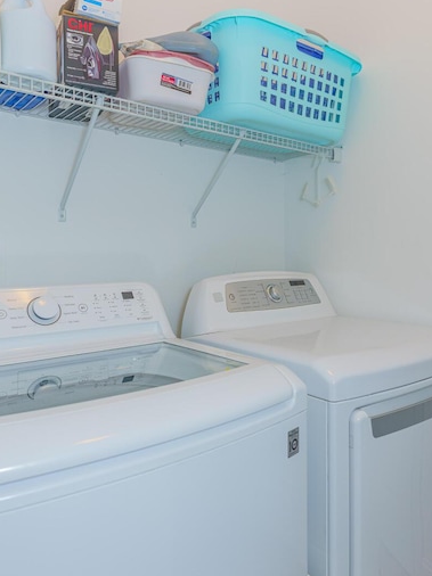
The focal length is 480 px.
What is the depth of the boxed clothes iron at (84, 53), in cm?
130.5
